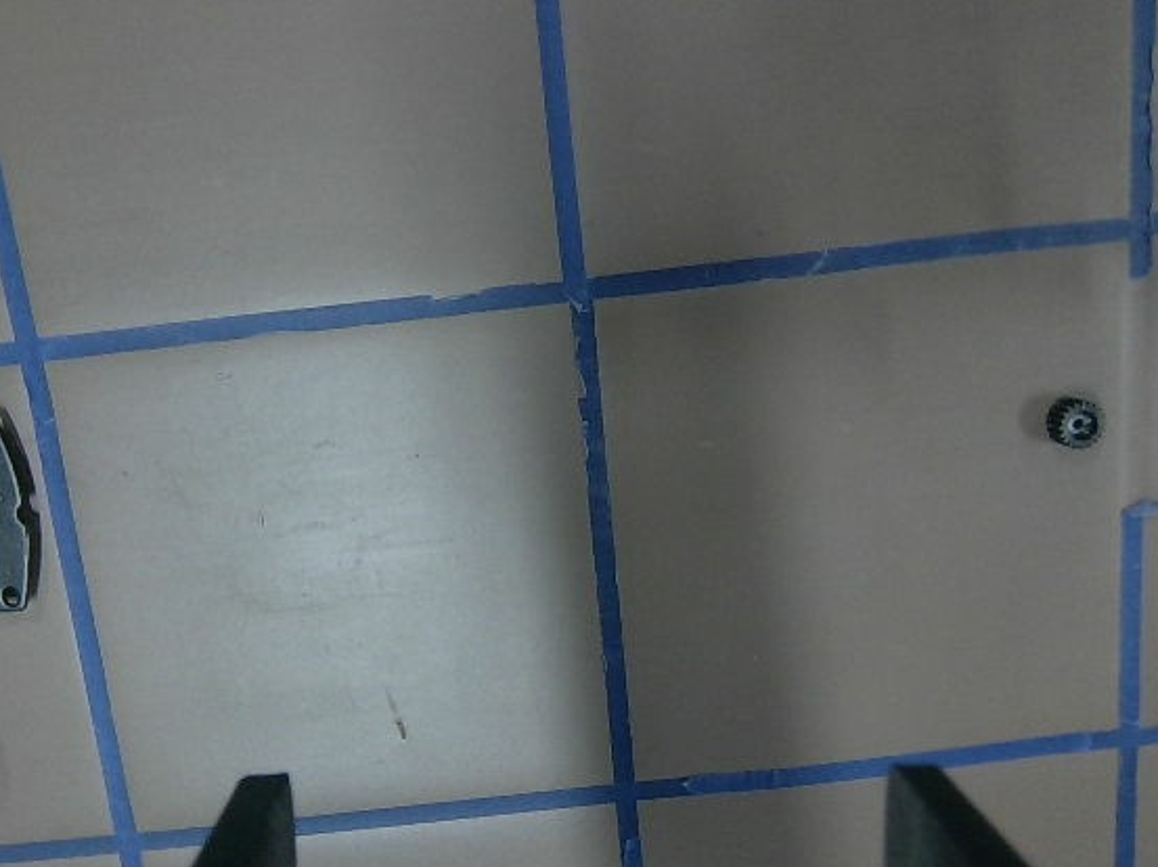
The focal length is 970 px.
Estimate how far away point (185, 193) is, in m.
0.409
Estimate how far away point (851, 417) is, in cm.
43.1
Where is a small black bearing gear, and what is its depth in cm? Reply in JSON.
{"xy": [1073, 417], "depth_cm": 42.5}
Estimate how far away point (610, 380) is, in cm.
42.7
